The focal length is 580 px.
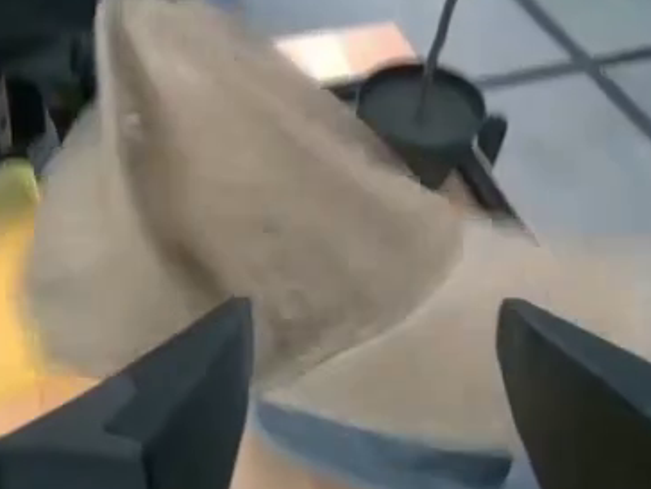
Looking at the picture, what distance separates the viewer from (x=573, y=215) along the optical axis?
168.0 cm

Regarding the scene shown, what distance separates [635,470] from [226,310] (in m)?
0.063

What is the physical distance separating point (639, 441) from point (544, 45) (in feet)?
8.015

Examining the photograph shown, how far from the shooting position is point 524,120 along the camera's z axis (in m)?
1.939

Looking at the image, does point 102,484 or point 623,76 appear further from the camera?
point 623,76

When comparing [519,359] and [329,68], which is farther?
[329,68]

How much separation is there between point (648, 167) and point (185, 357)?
2047 mm

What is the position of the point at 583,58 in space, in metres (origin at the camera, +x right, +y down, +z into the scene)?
(0.981, -0.706, 2.193)

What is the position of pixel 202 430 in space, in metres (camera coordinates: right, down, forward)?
(-0.016, 0.025, 0.077)

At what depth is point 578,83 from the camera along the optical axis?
6.857ft

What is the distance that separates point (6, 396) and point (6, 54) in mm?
332

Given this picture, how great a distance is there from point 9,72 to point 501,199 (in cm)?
45.1

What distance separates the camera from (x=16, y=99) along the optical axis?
0.894 feet

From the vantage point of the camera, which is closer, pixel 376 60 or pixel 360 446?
pixel 360 446

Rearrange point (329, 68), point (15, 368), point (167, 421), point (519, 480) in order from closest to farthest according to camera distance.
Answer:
point (167, 421) → point (519, 480) → point (15, 368) → point (329, 68)

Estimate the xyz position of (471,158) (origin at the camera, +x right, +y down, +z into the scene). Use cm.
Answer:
(15.1, -8.9, 60.0)

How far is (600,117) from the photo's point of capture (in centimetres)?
196.9

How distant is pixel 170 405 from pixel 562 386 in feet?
0.177

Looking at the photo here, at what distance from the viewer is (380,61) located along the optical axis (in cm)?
73.7

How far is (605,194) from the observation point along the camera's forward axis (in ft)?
5.722

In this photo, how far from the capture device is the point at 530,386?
92 mm

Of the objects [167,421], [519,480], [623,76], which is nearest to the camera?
[167,421]

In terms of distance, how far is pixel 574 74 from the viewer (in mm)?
2123
